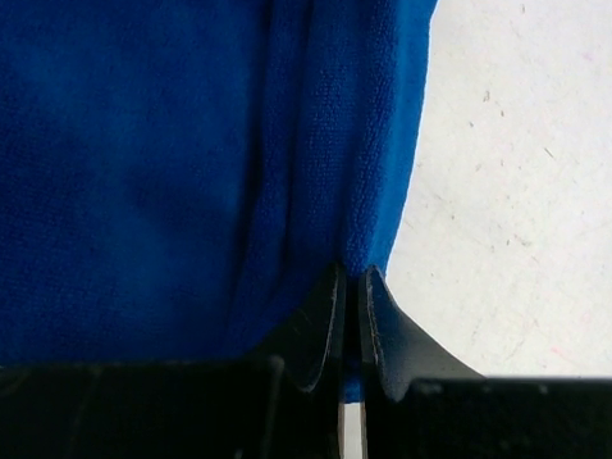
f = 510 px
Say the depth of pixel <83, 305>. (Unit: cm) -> 15
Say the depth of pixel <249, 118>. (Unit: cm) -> 17
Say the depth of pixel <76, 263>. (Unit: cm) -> 15
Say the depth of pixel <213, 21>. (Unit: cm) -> 17
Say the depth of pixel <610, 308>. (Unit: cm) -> 32
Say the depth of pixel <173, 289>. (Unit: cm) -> 16
